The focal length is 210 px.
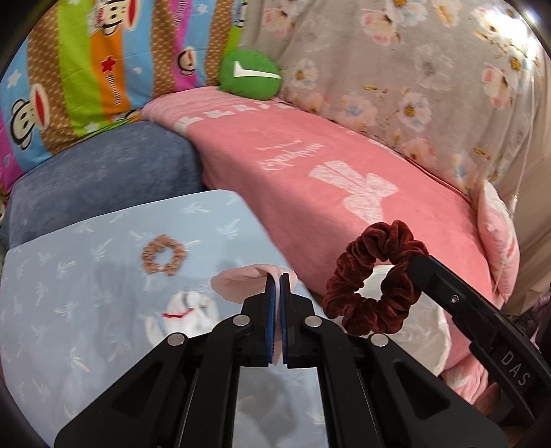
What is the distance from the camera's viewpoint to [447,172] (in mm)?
728

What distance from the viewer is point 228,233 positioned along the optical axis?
1.255 ft

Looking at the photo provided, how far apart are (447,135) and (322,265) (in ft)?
2.625

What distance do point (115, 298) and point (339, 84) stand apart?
112.0 centimetres

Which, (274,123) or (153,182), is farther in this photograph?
(274,123)

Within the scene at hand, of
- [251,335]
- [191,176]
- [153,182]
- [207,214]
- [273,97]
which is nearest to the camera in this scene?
[251,335]

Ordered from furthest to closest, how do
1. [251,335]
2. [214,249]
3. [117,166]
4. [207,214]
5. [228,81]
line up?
[228,81], [117,166], [207,214], [214,249], [251,335]

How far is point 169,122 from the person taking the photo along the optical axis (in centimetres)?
64.6

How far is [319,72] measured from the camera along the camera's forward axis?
83.7 centimetres

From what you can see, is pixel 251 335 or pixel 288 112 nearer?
pixel 251 335

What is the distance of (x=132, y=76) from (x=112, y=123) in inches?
8.58

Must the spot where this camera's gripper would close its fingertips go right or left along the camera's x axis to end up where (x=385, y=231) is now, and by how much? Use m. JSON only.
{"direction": "right", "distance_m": 0.070}

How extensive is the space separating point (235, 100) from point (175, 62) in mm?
357

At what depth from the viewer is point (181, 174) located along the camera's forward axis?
0.645 metres

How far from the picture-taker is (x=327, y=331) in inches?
2.81

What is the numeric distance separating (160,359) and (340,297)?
127 millimetres

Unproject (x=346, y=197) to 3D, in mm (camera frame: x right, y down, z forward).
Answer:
(153, -64, 469)

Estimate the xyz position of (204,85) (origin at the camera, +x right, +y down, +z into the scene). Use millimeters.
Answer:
(-398, -731, 885)

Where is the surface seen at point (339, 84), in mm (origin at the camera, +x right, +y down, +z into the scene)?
(283, -678, 828)

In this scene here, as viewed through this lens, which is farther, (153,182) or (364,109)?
(364,109)

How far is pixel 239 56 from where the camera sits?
2.811 feet

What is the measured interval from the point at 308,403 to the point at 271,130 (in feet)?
2.436

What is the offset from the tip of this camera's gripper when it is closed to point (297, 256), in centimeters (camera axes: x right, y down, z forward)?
(4.4, 4.4, 40.0)

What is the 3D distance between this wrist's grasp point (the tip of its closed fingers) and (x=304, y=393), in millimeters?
206

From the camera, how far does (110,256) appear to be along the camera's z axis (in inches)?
10.80

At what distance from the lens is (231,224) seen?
0.398 m

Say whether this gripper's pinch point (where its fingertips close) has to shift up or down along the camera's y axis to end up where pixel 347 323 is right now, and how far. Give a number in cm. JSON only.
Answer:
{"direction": "down", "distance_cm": 3.6}
